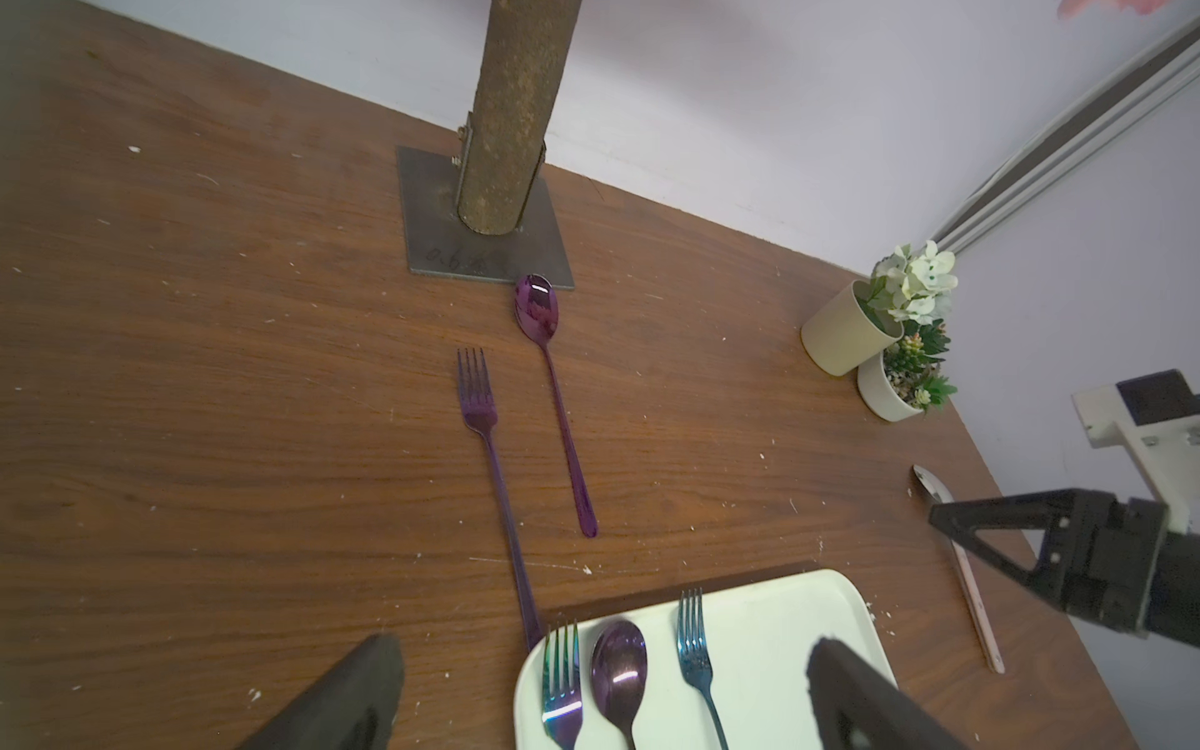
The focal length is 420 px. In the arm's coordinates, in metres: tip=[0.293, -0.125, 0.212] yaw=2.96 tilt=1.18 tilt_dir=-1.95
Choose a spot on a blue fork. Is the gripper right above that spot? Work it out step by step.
Blue fork: at (560, 673)
Going straight down, the gripper lands at: (450, 714)
Error right in the picture ~ 0.057 m
Error up in the picture ~ 0.020 m
Picture right, in the arm's axes = (cos(yaw), sin(yaw)) = (cos(2.96), sin(2.96)) = (-0.984, 0.181)
Picture up, in the arm's axes = (-sin(yaw), cos(yaw)) = (-0.181, -0.984)
Move = error right * picture right + error up * picture up = 0.057 * (-0.984, 0.181) + 0.020 * (-0.181, -0.984) = (-0.060, -0.009) m
New position = tip + move = (0.293, -0.125) + (-0.060, -0.009) = (0.233, -0.134) m
Distance to move = sqrt((-0.060)**2 + (-0.009)**2) = 0.061 m
Lined up (within 0.02 m)? 0.061 >= 0.02, so no
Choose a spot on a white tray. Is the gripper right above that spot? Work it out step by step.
White tray: at (769, 620)
Going straight down, the gripper lands at: (450, 714)
Error right in the picture ~ 0.245 m
Error up in the picture ~ 0.068 m
Picture right, in the arm's axes = (cos(yaw), sin(yaw)) = (cos(2.96), sin(2.96)) = (-0.984, 0.181)
Picture up, in the arm's axes = (-sin(yaw), cos(yaw)) = (-0.181, -0.984)
Move = error right * picture right + error up * picture up = 0.245 * (-0.984, 0.181) + 0.068 * (-0.181, -0.984) = (-0.253, -0.023) m
New position = tip + move = (0.293, -0.125) + (-0.253, -0.023) = (0.040, -0.148) m
Distance to move = sqrt((-0.253)**2 + (-0.023)**2) = 0.254 m
Lined up (within 0.02 m)? 0.254 >= 0.02, so no
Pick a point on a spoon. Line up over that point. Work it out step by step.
Spoon: at (619, 657)
Going straight down, the gripper lands at: (450, 714)
Error right in the picture ~ 0.091 m
Error up in the picture ~ 0.029 m
Picture right, in the arm's axes = (cos(yaw), sin(yaw)) = (cos(2.96), sin(2.96)) = (-0.984, 0.181)
Picture up, in the arm's axes = (-sin(yaw), cos(yaw)) = (-0.181, -0.984)
Move = error right * picture right + error up * picture up = 0.091 * (-0.984, 0.181) + 0.029 * (-0.181, -0.984) = (-0.095, -0.012) m
New position = tip + move = (0.293, -0.125) + (-0.095, -0.012) = (0.198, -0.137) m
Distance to move = sqrt((-0.095)**2 + (-0.012)**2) = 0.096 m
Lined up to begin with (within 0.02 m)? 0.096 >= 0.02, so no
